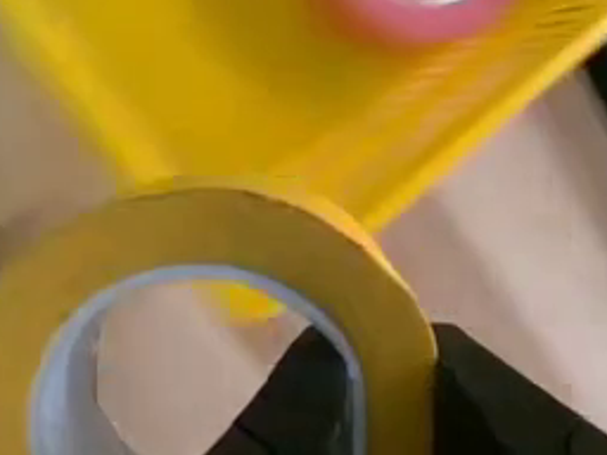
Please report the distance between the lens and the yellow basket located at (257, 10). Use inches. Approx. 8.1 inches.
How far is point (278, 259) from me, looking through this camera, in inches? Approx. 3.6 inches.
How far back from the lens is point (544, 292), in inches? Approx. 9.7 inches.
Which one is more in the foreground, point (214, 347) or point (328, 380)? Point (328, 380).
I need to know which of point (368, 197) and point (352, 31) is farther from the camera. Point (352, 31).
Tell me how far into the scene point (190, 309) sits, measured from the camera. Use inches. Approx. 8.2 inches.
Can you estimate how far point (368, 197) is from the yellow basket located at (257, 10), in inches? Approx. 2.8 inches.
